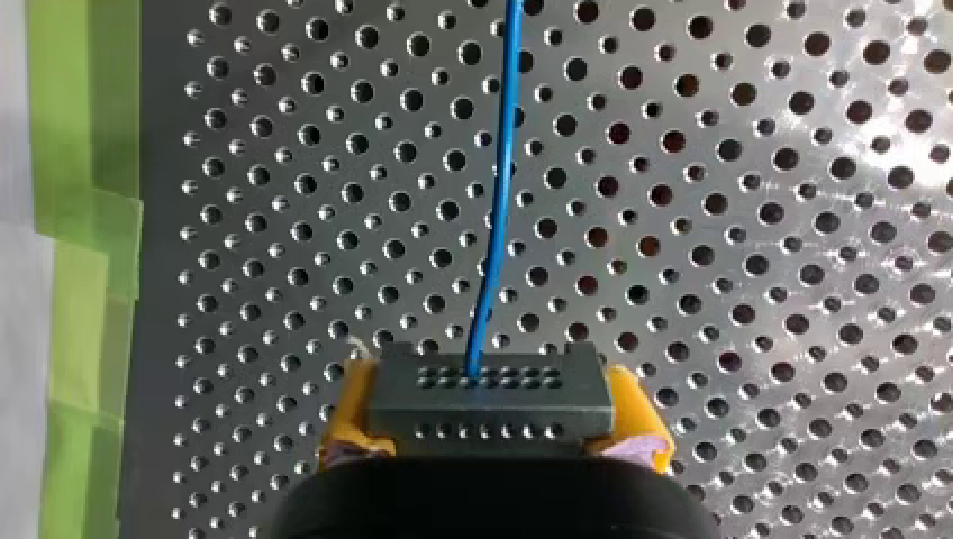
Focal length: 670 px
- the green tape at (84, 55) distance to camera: 27.9 cm
